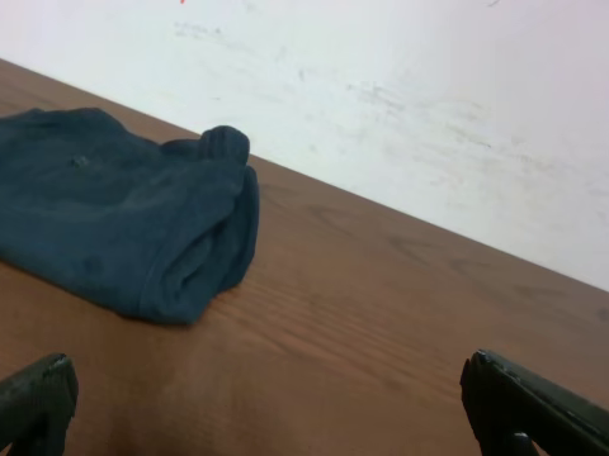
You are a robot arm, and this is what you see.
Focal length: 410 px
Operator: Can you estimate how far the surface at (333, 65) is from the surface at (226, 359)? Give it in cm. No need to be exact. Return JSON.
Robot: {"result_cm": 40}
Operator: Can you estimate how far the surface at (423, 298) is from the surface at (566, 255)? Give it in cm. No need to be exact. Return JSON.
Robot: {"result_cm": 34}
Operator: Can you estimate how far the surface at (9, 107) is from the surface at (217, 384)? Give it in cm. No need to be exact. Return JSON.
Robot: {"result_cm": 42}
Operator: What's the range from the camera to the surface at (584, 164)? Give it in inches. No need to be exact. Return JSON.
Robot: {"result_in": 23}
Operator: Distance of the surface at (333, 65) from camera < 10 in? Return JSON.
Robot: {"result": false}
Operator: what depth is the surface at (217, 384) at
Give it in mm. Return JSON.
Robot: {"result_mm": 277}
